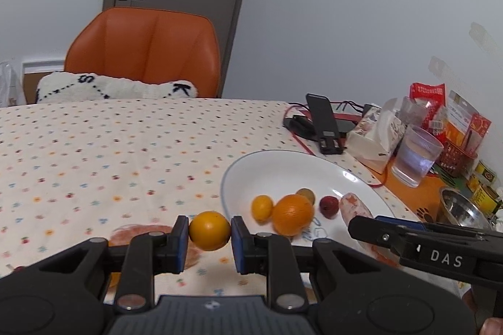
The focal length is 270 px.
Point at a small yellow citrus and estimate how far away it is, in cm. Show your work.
Location: (261, 207)
Endpoints: (257, 223), (264, 195)
Apparent size = √((264 − 257)² + (223 − 195)²) = 29 px
Actual size ≈ 2.9 cm
Distance from the camera = focal length × actual size / apparent size = 270 × 2.9 / 29 = 27.0 cm
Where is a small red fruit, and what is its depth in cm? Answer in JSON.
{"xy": [328, 204], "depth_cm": 28.5}
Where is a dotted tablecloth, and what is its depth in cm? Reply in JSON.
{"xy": [68, 162], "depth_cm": 29.8}
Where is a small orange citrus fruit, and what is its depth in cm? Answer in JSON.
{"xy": [209, 230], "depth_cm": 14.1}
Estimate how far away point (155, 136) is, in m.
0.389
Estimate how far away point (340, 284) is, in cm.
6.3
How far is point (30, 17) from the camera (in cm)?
115.1
